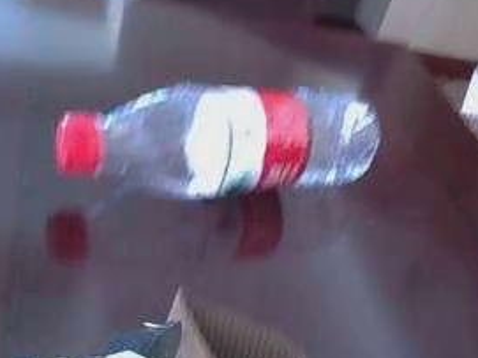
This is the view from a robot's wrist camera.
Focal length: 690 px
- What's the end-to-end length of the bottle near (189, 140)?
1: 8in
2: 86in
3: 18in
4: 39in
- 1: 8in
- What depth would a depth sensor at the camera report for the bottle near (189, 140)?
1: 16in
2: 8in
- 1: 16in
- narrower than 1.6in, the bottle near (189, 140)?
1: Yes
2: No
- 2: No
